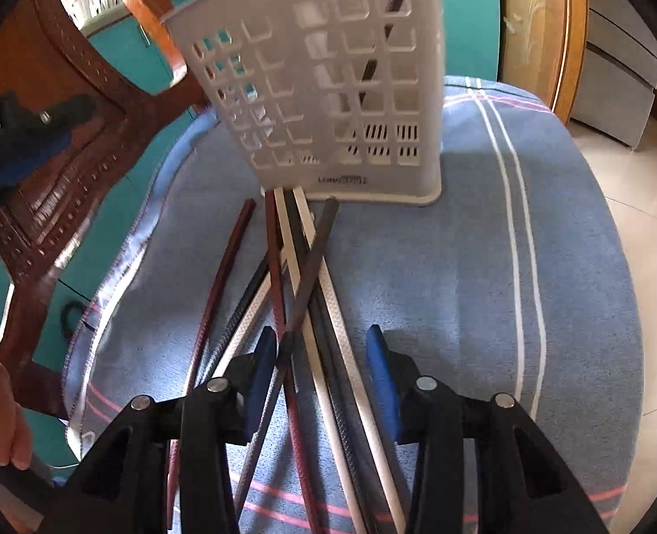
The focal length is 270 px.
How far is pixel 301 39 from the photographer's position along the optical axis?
0.293 feet

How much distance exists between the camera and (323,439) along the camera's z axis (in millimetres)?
107

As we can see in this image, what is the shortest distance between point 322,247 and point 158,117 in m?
0.21

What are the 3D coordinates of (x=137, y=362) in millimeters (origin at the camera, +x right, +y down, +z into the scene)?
(-133, 67, 145)

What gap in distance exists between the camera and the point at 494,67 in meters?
0.92

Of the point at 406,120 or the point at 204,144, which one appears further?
the point at 204,144

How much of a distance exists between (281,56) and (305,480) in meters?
0.20

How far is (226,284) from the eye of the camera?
0.543 feet

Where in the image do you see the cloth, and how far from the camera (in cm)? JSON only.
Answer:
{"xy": [459, 288], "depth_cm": 13.0}

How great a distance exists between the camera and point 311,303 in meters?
0.15

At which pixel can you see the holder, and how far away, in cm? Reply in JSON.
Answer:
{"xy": [328, 90], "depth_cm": 11.4}

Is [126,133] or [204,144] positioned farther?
[204,144]

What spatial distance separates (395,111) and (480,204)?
82 millimetres

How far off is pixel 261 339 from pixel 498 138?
0.736ft

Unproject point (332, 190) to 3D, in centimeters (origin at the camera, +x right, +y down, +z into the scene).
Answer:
(0.3, -5.2, 17.8)

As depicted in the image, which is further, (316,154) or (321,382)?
(316,154)

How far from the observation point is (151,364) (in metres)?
0.14

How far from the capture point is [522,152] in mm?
157

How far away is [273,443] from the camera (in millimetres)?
110
